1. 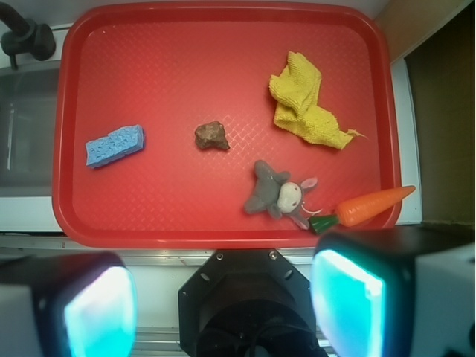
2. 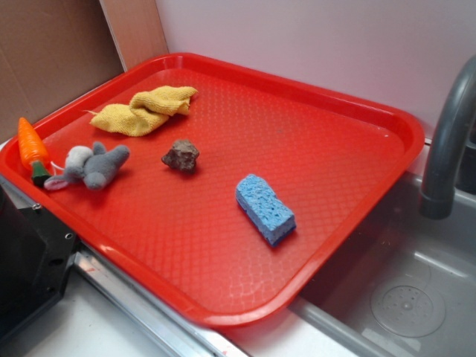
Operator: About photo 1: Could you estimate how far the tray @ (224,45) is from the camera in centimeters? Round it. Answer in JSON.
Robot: {"answer_cm": 30}
